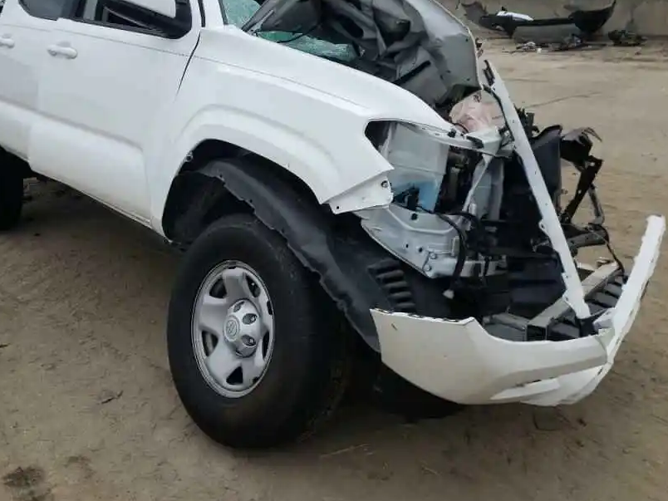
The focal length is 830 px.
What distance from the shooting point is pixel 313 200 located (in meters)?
3.21

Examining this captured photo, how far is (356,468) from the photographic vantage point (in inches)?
133

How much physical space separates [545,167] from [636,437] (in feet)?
3.89

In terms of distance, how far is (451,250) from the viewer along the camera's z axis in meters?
2.99

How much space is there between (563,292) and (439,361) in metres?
0.79

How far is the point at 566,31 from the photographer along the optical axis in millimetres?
14498

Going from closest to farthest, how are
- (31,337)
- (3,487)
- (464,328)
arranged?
(464,328)
(3,487)
(31,337)

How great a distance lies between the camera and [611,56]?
43.2 feet

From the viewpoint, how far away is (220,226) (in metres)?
3.37

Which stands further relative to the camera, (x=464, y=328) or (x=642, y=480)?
(x=642, y=480)

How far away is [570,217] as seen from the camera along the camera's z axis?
398 cm

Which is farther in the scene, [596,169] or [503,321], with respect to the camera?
[596,169]

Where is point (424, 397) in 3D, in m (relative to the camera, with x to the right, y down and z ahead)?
(0.35, 0.56, 3.25)

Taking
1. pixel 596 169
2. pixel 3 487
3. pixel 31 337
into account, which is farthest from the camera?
pixel 31 337

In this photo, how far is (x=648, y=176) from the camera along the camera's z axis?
7.01 m

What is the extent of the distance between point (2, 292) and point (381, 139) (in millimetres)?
3126

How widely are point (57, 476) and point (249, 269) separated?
1143 mm

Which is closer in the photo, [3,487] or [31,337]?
[3,487]

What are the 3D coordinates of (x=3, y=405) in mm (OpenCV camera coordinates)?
(-1549, 730, 3811)

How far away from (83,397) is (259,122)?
5.34 ft

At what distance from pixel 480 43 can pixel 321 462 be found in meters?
1.90

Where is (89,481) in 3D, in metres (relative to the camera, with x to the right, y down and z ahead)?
(-0.97, 0.92, 3.27)

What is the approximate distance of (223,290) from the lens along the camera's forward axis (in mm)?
3414
